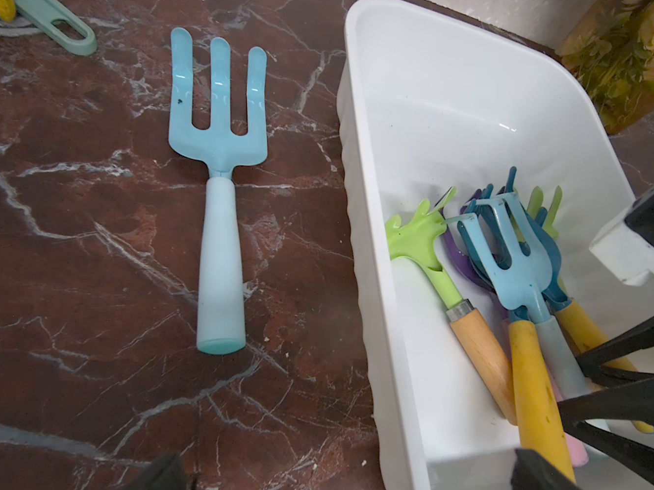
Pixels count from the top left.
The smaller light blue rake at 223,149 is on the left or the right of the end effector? Left
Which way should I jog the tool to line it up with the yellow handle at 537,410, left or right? Right
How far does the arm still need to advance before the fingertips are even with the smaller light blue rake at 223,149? 7.1 inches
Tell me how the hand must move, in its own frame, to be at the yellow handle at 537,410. 4.6 inches right, 2.7 inches down, 3.3 inches forward
